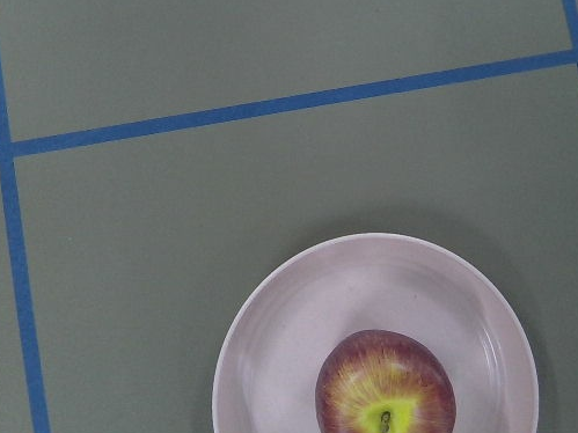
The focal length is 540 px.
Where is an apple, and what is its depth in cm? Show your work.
Location: (387, 397)
Opposite edges: (316, 389), (452, 389)
Apparent size = 452 - 316 = 136 px
True size: about 7.3 cm
Distance = focal length * true size / apparent size = 540 * 7.3 / 136 = 29.0 cm
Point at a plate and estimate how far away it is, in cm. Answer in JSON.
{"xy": [280, 356], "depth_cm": 34.6}
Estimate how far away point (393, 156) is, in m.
0.370
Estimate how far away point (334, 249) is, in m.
0.339
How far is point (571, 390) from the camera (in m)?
0.361
